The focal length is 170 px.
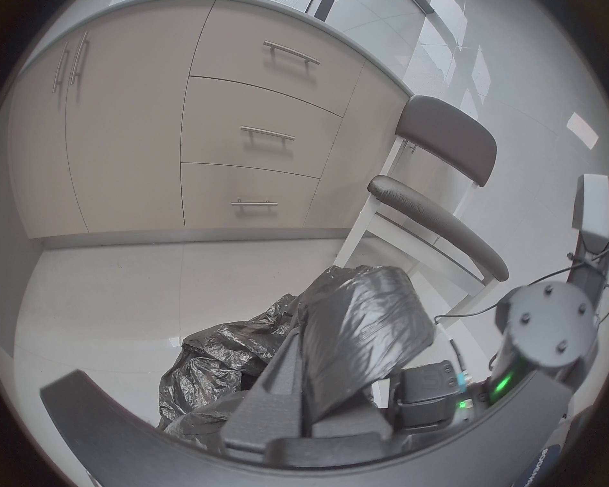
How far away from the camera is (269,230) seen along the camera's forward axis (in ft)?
2.321

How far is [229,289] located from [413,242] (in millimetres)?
523

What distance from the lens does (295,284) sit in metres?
0.605

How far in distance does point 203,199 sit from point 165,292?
309 mm

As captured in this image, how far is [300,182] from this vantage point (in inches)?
22.01

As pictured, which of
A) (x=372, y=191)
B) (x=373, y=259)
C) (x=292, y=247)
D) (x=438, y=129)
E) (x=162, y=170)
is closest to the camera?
(x=372, y=191)

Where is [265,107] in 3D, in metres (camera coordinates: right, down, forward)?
(-0.101, -0.354, 0.350)

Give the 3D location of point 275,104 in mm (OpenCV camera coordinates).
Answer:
(-76, -366, 354)

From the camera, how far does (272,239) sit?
0.750 m

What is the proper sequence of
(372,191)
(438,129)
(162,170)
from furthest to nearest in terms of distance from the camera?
(438,129), (162,170), (372,191)

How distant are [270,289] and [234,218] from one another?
0.276 m

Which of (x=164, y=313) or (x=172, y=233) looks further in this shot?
(x=172, y=233)

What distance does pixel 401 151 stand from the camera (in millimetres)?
615

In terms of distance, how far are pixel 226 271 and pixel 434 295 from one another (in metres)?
1.132

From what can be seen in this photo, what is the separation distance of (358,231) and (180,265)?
567 mm

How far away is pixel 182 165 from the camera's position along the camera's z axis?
359 mm

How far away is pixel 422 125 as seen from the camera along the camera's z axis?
0.415m

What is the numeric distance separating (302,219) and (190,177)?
432mm

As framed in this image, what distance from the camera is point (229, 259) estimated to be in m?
0.586

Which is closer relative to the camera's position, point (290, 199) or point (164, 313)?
point (164, 313)

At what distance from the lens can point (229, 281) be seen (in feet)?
1.703

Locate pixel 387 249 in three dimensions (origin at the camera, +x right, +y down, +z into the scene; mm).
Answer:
(560, 43, 1045)

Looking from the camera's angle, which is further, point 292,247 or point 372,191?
point 292,247
